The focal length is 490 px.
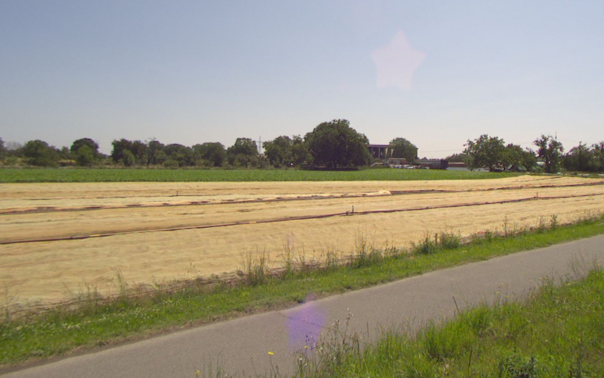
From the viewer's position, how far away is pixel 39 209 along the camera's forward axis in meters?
25.3

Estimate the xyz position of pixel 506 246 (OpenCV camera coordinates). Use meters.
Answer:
(4.92, 1.33, 11.85)

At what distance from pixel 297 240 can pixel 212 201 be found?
17948 millimetres

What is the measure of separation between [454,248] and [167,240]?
8563 millimetres

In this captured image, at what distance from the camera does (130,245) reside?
13559mm

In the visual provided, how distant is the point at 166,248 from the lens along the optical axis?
13668 mm

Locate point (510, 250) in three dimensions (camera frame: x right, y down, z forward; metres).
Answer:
(4.89, 1.37, 11.54)

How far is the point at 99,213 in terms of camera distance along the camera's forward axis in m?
22.8

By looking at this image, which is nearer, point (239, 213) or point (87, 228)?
point (87, 228)

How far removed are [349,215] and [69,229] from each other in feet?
37.3

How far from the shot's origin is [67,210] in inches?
984

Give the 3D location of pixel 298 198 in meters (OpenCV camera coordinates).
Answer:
(-0.19, 0.61, 33.63)

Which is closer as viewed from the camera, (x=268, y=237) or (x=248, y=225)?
(x=268, y=237)

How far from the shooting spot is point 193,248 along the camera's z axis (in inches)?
526

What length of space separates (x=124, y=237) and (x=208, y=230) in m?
2.88

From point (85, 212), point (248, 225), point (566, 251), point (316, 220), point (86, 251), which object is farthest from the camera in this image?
point (85, 212)

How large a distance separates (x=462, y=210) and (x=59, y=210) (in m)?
20.5

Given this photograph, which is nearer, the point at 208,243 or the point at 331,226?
the point at 208,243

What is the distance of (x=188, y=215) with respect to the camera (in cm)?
2216

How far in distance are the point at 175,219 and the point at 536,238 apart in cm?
1334

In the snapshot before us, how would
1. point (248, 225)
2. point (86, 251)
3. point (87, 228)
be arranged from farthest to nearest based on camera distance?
point (248, 225), point (87, 228), point (86, 251)

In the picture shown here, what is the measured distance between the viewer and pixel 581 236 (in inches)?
542

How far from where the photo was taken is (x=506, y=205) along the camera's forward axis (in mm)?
28294
